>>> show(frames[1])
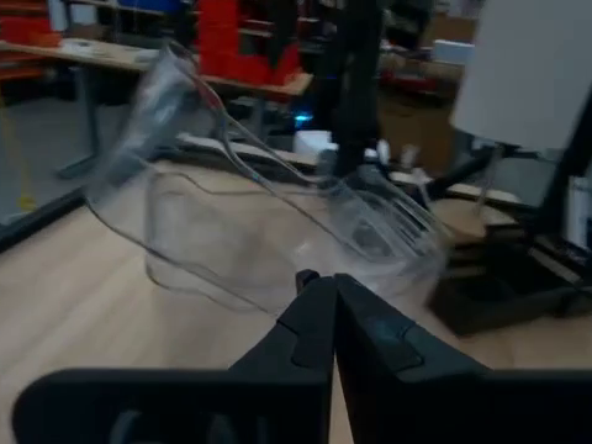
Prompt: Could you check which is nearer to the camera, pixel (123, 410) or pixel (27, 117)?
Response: Pixel (123, 410).

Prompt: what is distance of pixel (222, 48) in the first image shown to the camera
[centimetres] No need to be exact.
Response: Approx. 208 cm.

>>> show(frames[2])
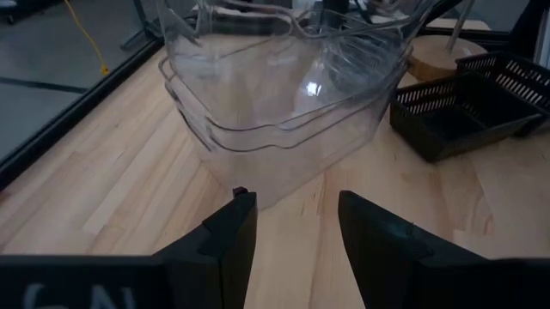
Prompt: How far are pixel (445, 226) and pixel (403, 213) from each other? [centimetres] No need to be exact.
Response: Approx. 4 cm.

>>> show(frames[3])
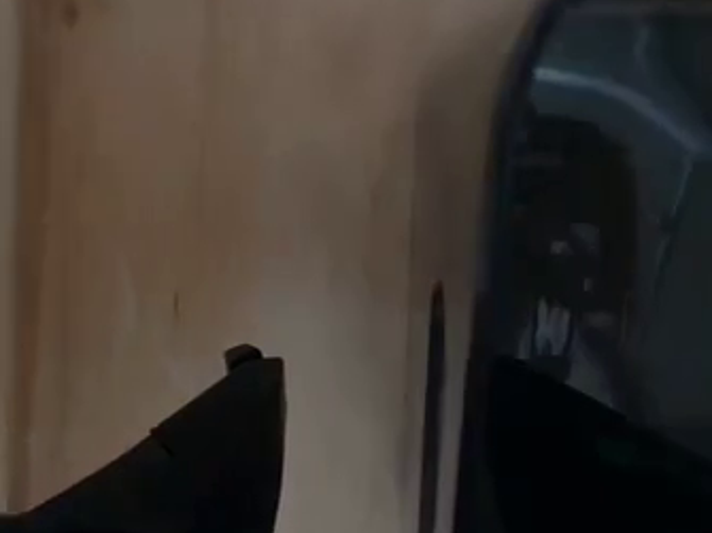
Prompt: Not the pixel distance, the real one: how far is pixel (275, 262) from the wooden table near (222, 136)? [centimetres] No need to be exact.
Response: Approx. 3 cm.

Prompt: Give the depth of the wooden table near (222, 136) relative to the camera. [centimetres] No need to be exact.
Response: Approx. 14 cm.

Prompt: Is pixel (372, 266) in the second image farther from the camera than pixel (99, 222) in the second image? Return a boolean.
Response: False

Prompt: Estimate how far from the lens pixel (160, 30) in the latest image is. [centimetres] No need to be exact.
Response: Approx. 13 cm.

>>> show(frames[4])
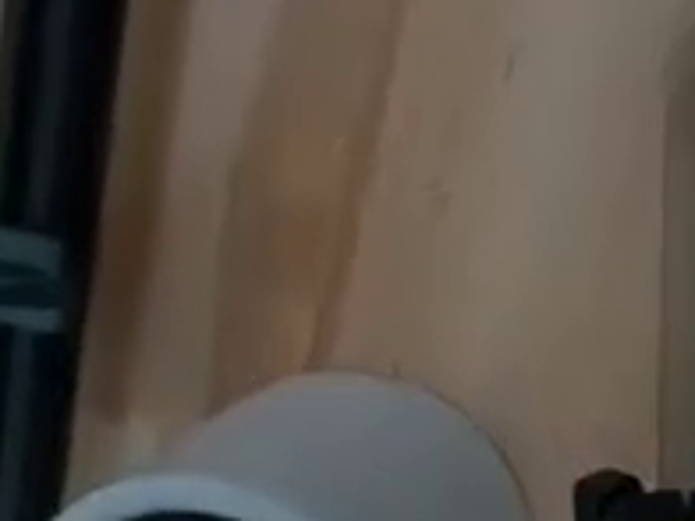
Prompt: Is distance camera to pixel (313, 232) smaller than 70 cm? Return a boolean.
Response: True

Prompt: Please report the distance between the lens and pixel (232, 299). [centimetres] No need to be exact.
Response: Approx. 30 cm.

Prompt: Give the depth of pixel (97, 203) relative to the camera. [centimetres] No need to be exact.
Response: Approx. 31 cm.

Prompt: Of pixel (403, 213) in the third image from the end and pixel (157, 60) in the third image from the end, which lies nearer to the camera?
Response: Pixel (403, 213) in the third image from the end.

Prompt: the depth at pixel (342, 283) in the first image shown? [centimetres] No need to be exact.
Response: Approx. 10 cm.

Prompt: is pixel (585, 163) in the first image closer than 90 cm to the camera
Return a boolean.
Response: True

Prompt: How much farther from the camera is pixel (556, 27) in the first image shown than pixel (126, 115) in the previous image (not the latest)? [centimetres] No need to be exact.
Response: 35 cm.

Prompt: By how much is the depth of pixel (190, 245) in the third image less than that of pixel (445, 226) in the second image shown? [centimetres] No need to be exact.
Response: 16 cm.

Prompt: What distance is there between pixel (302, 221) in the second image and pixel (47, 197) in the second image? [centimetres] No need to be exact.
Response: Approx. 31 cm.

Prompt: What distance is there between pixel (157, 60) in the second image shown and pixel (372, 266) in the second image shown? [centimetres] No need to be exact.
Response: Approx. 61 cm.

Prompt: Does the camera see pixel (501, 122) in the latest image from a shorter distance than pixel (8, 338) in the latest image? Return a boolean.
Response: True

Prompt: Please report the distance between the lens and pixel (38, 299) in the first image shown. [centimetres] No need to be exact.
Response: Approx. 40 cm.

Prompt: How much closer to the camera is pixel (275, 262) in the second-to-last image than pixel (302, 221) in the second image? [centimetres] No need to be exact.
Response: 16 cm.

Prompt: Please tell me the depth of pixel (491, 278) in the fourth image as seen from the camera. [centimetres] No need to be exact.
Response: Approx. 28 cm.

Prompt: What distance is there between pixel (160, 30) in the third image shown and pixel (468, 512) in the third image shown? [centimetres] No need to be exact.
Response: Approx. 13 cm.

